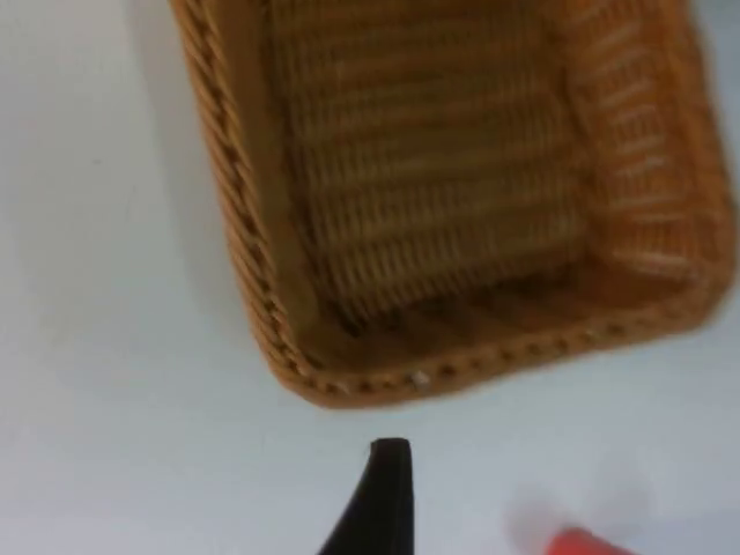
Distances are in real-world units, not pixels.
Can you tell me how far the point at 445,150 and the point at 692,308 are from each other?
0.128m

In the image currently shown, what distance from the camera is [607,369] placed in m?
0.347

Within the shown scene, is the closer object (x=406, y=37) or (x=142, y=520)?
(x=142, y=520)

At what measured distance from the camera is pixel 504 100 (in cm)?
34.1

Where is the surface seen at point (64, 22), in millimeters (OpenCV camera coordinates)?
(-134, -116, 310)

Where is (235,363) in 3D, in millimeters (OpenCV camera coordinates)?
(-62, 33, 315)

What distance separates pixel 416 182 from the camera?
1.083 ft

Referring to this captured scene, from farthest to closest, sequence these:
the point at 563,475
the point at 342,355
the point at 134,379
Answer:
1. the point at 563,475
2. the point at 134,379
3. the point at 342,355

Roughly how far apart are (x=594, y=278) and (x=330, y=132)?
0.138 meters

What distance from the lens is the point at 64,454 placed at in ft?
0.980

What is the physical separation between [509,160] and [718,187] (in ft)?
0.300

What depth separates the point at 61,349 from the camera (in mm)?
302

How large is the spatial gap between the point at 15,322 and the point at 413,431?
0.584 ft

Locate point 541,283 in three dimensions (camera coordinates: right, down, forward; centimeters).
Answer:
(7.8, -0.3, 33.2)

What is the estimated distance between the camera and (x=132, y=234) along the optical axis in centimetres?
31.0

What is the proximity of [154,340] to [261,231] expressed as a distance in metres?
0.086

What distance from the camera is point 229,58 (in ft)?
0.852

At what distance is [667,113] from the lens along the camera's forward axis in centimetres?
30.7

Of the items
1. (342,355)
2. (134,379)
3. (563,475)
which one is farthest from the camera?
(563,475)

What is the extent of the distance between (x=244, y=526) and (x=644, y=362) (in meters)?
0.205

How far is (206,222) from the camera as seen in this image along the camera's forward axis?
0.317 meters

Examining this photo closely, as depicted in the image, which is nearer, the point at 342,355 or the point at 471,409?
the point at 342,355
